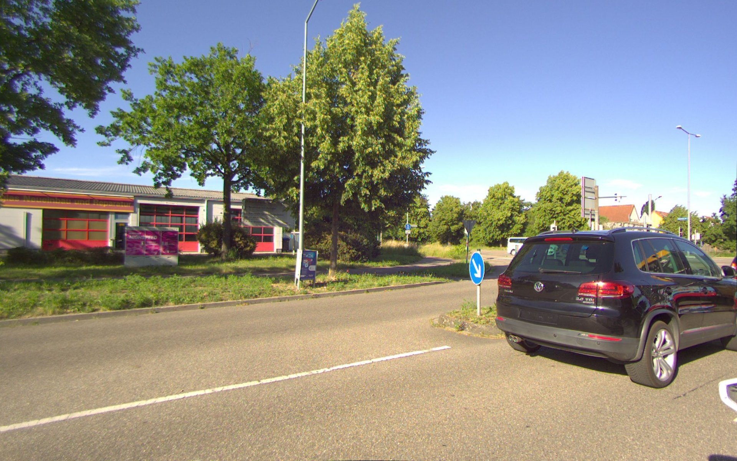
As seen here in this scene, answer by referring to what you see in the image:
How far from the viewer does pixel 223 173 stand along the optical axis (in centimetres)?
1935

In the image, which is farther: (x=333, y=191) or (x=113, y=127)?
(x=113, y=127)

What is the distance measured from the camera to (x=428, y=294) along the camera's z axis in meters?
11.1

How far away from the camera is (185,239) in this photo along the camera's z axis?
2882 cm

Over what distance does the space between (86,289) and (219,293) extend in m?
3.05

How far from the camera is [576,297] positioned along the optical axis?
4075mm

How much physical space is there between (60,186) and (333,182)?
70.7 ft

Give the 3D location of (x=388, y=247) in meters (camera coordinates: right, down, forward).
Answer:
(1.57, 1.29, 34.10)

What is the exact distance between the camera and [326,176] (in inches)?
584

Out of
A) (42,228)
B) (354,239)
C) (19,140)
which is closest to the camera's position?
(19,140)

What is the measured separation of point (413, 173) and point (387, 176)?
116 centimetres

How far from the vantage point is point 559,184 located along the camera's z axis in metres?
59.7

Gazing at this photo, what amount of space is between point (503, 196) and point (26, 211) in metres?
65.3

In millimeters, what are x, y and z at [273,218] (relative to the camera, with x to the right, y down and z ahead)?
(-5952, -867, 22937)

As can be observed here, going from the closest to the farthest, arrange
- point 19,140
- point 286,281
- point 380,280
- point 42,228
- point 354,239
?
point 286,281, point 380,280, point 19,140, point 354,239, point 42,228

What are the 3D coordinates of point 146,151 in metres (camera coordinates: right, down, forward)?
(-9.27, -3.23, 15.57)

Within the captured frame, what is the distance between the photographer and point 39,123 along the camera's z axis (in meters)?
9.08

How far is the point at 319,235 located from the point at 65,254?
11.8 metres

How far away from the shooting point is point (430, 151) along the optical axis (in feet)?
43.4

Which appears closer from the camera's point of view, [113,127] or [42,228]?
[113,127]

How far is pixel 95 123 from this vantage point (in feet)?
54.0

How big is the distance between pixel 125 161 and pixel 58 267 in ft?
16.4

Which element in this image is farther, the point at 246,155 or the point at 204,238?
the point at 204,238
